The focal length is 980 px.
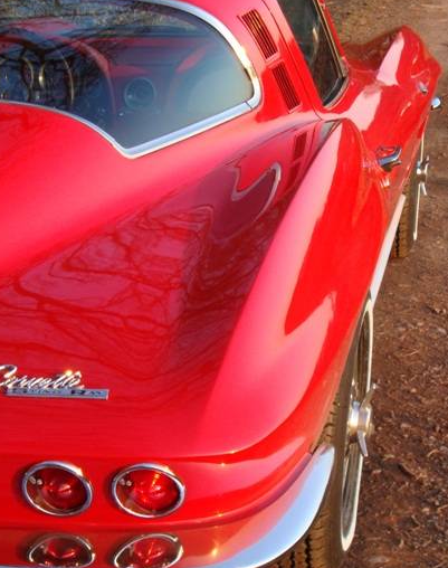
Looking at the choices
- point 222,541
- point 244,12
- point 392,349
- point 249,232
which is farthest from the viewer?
point 392,349

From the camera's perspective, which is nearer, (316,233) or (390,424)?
(316,233)

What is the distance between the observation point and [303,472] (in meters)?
2.03

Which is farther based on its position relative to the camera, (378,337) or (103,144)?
(378,337)

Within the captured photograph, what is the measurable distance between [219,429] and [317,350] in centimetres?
35

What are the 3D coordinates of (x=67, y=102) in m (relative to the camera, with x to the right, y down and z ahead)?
(-0.45, -0.52, 2.80)

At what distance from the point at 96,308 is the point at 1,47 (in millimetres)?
1162

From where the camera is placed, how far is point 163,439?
185cm

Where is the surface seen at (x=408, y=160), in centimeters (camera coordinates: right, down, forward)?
(79, -53, 421)

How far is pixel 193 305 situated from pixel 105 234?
41 cm

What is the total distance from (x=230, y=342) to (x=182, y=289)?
243mm

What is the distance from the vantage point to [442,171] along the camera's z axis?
585cm

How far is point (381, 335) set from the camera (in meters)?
3.93

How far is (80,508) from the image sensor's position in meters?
1.87

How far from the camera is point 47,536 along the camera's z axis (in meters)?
1.91

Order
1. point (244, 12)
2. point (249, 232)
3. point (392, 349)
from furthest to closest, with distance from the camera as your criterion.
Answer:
point (392, 349), point (244, 12), point (249, 232)

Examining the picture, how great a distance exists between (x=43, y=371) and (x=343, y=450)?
77 centimetres

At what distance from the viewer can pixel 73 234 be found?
8.01ft

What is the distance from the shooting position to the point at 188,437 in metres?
1.85

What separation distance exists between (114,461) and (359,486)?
1.23m

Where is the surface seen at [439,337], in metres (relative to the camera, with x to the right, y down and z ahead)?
(0.86, 0.21, 3.91)

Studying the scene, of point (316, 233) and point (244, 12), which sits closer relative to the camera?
point (316, 233)

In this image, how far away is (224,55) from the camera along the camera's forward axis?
9.69 ft
